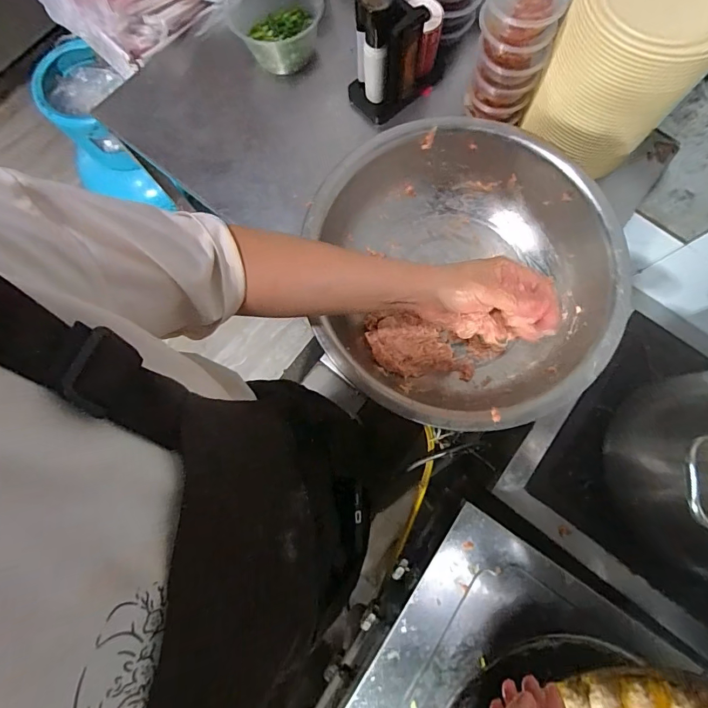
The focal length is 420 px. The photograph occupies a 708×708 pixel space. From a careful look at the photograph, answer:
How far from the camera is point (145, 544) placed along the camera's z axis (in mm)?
228

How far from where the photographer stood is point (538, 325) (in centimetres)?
34.7

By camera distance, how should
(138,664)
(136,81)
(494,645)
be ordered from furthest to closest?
(136,81) → (494,645) → (138,664)

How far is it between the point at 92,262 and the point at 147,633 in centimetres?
19.1

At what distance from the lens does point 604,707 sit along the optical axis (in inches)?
17.17

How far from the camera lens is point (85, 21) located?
64.8cm

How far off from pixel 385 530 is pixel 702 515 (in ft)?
2.83

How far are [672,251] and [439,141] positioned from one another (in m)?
0.57

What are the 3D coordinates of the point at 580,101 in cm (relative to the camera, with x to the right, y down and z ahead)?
(28.2, -31.4, 47.3)

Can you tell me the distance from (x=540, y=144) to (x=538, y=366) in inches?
10.87

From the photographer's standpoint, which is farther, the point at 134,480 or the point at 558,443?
the point at 558,443

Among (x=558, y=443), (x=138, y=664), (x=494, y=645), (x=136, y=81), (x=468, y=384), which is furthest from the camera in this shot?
(x=558, y=443)

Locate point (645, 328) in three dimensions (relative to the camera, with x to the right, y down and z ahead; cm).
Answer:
(68.0, -6.3, 92.1)

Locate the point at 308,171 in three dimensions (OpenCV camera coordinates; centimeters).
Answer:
(-6.5, -28.1, 62.5)

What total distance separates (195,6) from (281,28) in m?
0.17

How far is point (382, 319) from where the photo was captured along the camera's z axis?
0.54 metres

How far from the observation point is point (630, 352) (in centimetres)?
95.5

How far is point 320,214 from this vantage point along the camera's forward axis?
493mm

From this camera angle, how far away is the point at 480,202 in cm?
57.7

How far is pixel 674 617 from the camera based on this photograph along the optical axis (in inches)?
31.19

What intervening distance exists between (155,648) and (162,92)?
2.438 feet

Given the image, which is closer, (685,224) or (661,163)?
(661,163)

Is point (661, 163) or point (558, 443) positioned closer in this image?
point (661, 163)
